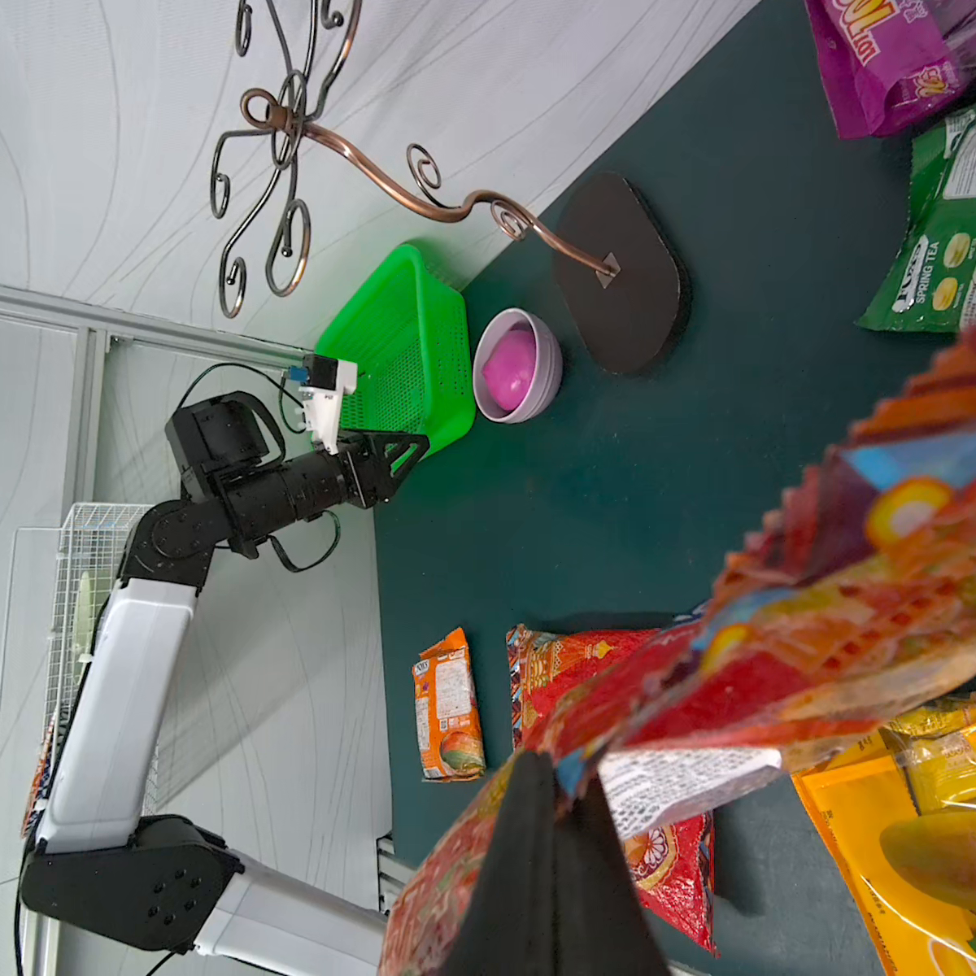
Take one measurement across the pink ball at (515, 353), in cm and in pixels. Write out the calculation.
Real size ≈ 8.0 cm
Opposite edges: (496, 401), (526, 328)
Size in pixels = √((526 − 496)² + (401 − 328)²) = 79 px
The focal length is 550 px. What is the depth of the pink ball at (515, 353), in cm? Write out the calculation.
Depth = focal length × real size ÷ size in pixels = 550 × 8.0 ÷ 79 = 55.7 cm
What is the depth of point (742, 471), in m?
0.448
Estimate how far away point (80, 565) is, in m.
0.679
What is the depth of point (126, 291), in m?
0.739
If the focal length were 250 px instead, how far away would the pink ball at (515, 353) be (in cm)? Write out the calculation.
Depth = focal length × real size ÷ size in pixels = 250 × 8.0 ÷ 79 = 25.3 cm
